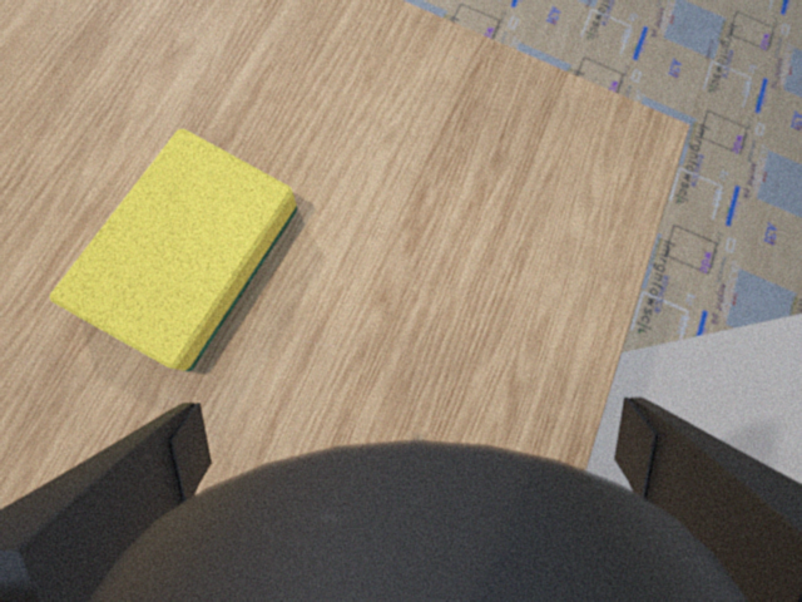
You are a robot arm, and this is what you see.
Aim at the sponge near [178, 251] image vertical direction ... Up.
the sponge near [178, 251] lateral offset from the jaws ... Left: 11.8 centimeters.
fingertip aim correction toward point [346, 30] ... Left: 4.1 centimeters and up: 13.2 centimeters.
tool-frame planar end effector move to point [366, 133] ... Left: 2.7 centimeters and up: 6.7 centimeters.
